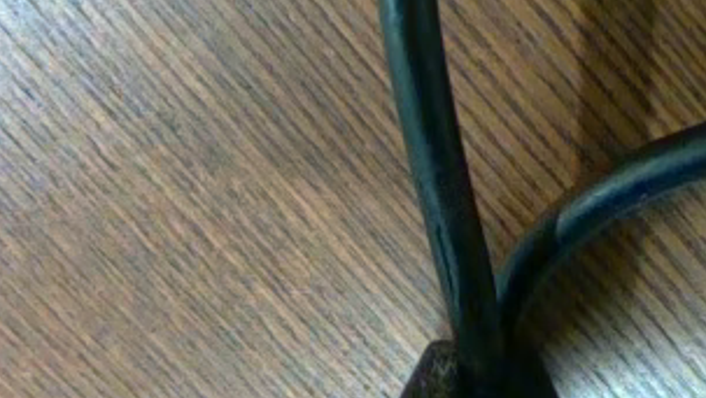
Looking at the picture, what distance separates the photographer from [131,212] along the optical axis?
11.0 cm

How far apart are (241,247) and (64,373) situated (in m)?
0.04

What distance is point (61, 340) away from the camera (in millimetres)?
121

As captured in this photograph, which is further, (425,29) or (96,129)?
(96,129)

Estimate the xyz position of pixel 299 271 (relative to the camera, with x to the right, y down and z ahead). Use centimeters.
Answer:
(-0.6, 0.9, 10.5)

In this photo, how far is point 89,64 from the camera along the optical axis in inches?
4.10

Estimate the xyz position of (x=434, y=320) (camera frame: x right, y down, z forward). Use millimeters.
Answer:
(11, 16, 100)

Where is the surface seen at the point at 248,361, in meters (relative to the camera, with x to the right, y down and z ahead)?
(-0.014, 0.022, 0.112)

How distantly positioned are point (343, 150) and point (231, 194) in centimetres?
1.7

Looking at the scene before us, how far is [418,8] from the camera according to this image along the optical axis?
0.07 meters

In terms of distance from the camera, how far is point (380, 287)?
101 millimetres

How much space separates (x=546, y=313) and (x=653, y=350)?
1.4 cm

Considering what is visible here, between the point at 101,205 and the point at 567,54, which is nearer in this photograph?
the point at 567,54

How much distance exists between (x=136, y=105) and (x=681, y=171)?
69 millimetres

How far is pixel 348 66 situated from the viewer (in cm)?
9.3

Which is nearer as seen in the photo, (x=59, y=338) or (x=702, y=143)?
(x=702, y=143)

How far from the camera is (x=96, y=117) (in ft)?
0.35

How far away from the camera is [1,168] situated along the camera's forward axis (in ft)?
0.38

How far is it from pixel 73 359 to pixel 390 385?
0.05m

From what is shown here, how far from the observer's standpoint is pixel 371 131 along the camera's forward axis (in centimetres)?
9.5

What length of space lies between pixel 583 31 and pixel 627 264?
0.096 feet
